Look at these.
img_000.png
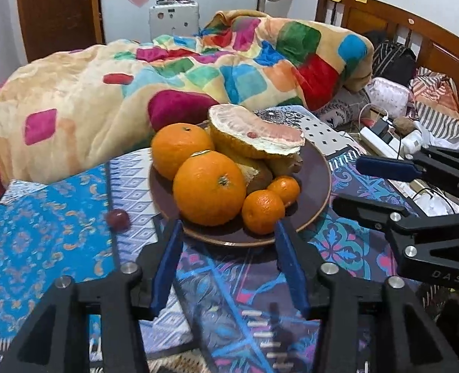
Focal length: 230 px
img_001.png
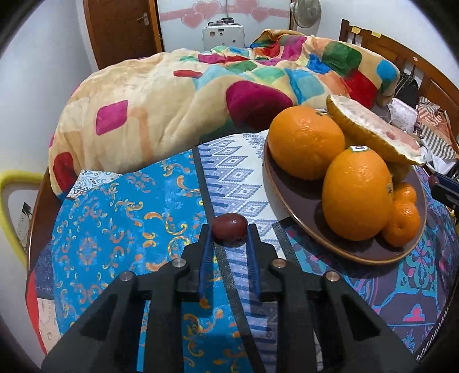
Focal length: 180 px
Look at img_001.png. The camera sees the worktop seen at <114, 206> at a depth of 0.14 m.
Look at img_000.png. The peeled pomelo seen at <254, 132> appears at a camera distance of 0.21 m.
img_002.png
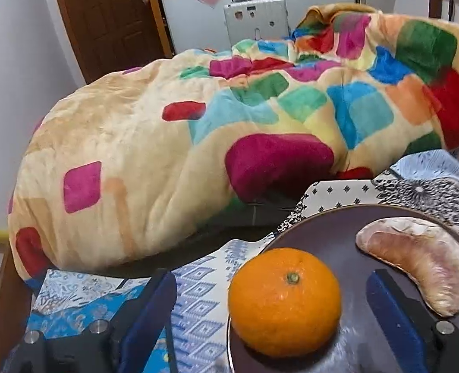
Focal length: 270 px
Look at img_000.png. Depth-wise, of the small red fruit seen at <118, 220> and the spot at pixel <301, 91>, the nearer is the small red fruit seen at <118, 220>.
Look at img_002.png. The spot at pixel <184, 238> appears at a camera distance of 0.37 m.
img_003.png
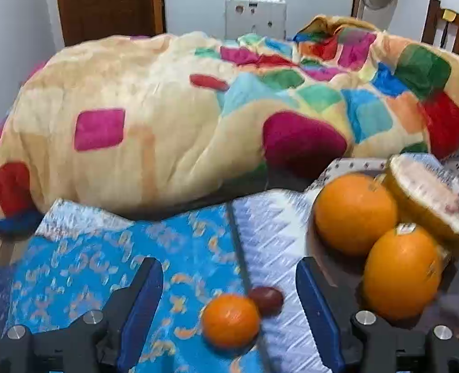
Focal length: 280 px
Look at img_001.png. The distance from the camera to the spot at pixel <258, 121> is 0.34 m.
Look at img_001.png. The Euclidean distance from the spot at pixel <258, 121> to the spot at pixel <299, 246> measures 0.28 m.
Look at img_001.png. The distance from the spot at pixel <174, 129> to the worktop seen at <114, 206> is 0.21 m.
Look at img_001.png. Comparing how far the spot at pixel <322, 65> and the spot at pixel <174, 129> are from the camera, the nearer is the spot at pixel <174, 129>.
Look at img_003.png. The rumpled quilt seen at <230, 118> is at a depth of 0.41 m.
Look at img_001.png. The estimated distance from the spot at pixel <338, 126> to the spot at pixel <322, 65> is 0.58 m.
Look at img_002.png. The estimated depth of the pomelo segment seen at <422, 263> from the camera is 0.14 m.
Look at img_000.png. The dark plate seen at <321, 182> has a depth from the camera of 0.23 m.
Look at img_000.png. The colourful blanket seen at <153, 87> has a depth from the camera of 0.42 m.
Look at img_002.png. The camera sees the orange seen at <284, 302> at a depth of 0.12 m.
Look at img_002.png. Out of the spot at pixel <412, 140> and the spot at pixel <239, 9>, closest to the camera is the spot at pixel <412, 140>.
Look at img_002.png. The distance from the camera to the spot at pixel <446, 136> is 0.37 m.
